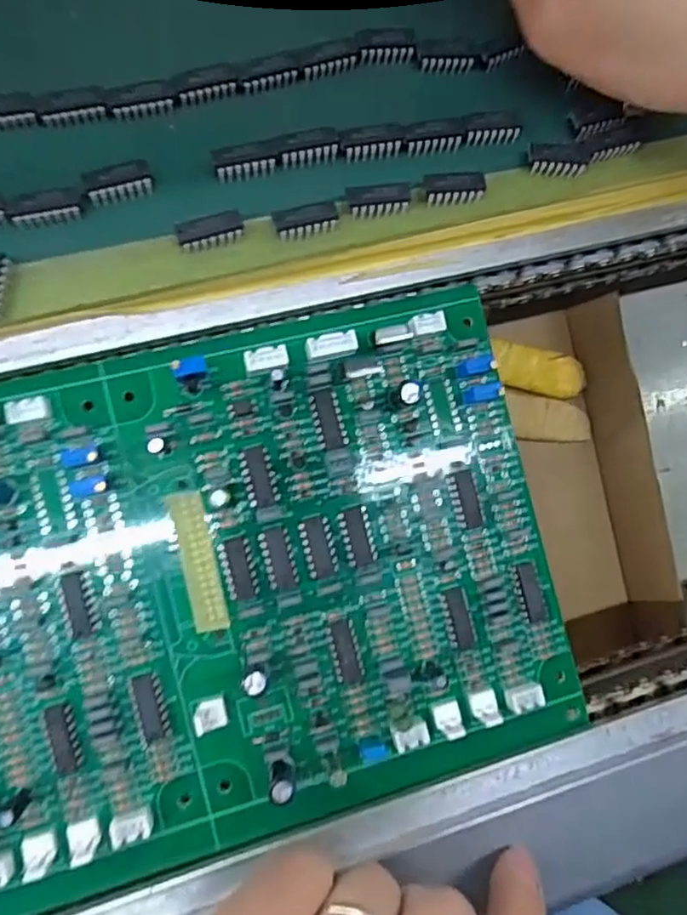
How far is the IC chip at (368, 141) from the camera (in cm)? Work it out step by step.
Edges: (340, 146), (403, 140)
True size ≈ 1.9 cm
Size in the image = √((403 − 340)² + (146 − 140)²) = 63 px
Focal length ≈ 630 px
Distance from the camera = focal length × true size ÷ size in the image = 630 × 1.9 ÷ 63 = 19.0 cm
